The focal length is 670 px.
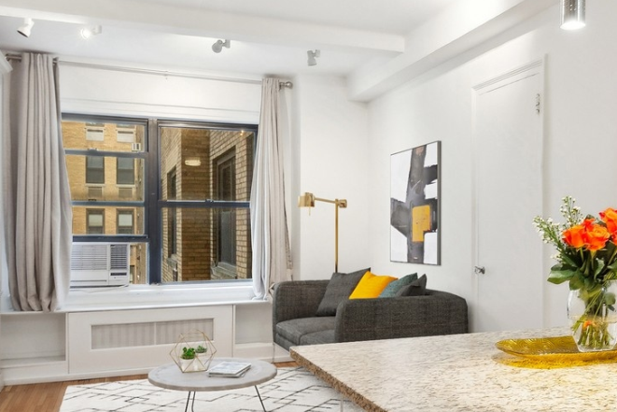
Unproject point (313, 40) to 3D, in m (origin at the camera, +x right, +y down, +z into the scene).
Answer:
(0.06, -1.23, 5.15)

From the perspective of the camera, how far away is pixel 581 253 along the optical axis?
68.6 inches

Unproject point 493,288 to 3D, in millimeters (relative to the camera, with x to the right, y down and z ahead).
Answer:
(1205, 534, 4220)

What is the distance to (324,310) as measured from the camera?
5.79 m

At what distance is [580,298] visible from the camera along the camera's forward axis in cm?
178

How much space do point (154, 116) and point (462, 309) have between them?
143 inches

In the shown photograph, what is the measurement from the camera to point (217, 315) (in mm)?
6282

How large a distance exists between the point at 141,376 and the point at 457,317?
301cm

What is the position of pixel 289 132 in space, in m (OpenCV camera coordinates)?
(-0.15, -0.72, 6.72)

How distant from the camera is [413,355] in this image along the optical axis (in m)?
1.82

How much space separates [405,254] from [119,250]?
9.07ft

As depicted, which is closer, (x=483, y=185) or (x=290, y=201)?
(x=483, y=185)

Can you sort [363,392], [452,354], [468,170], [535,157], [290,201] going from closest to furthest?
[363,392]
[452,354]
[535,157]
[468,170]
[290,201]

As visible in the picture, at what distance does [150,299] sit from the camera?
21.4ft

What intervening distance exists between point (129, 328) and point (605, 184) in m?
4.35

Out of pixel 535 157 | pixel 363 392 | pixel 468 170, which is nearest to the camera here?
pixel 363 392

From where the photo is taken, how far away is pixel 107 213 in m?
6.62

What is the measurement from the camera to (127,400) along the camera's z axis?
17.0 ft

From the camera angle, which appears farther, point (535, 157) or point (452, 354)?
point (535, 157)

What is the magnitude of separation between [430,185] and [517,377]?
11.9 ft

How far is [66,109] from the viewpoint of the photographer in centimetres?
642

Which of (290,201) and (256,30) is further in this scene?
(290,201)

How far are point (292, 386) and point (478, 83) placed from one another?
2.73 metres
